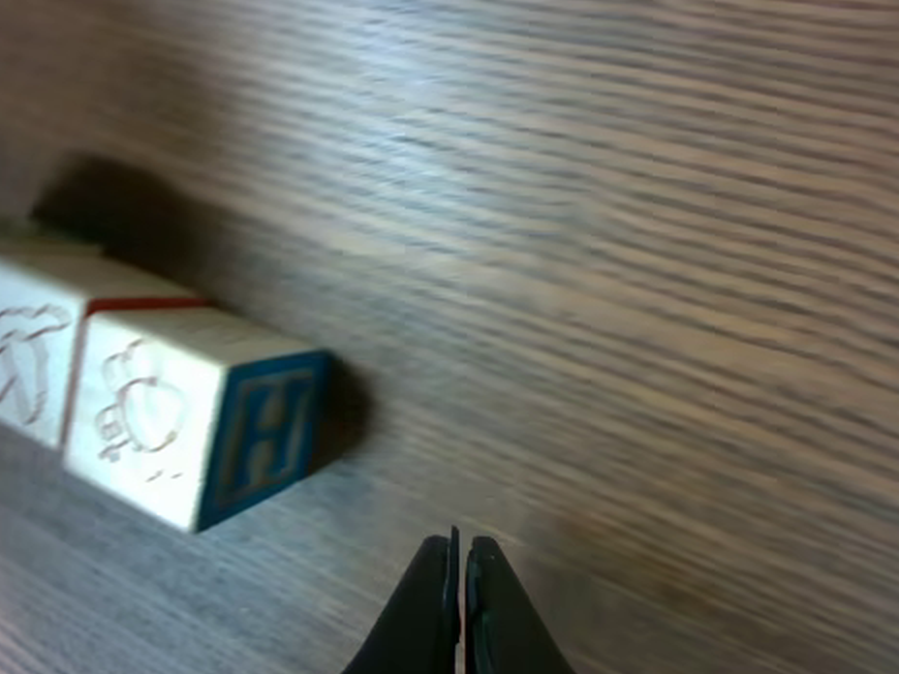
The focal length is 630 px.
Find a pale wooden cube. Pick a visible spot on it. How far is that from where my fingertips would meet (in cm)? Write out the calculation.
Where the fingertips would meet: pixel (459, 565), depth ~ 9.5 cm
Pale wooden cube: pixel (202, 386), depth ~ 9.8 cm
Forward = object depth - fingertip depth = 9.8 - 9.5 = 0.3 cm
Right of the fingertips ~ -4.0 cm
Down from the fingertips ~ -2.7 cm
Straight-line distance = sqrt(forward**2 + right**2 + down**2) = sqrt(0.3**2 + (-4.0)**2 + (-2.7)**2) = 4.8 cm
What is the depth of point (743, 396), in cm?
9.8
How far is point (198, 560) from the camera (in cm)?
14.0
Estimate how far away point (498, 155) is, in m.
0.11
